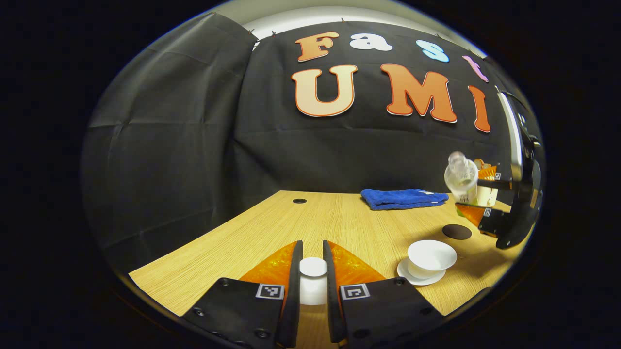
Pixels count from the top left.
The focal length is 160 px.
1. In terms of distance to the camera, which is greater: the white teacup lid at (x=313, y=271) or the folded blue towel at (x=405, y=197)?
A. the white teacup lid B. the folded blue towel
B.
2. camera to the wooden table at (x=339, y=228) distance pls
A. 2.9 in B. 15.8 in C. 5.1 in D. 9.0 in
B.
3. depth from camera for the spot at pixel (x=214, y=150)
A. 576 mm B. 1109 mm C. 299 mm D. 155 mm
A.
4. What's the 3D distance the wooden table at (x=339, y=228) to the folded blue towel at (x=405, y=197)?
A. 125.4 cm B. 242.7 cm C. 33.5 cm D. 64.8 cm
C.
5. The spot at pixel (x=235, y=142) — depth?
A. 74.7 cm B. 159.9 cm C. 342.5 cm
A.
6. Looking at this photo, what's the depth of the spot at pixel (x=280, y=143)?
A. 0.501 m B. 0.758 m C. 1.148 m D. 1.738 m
B.
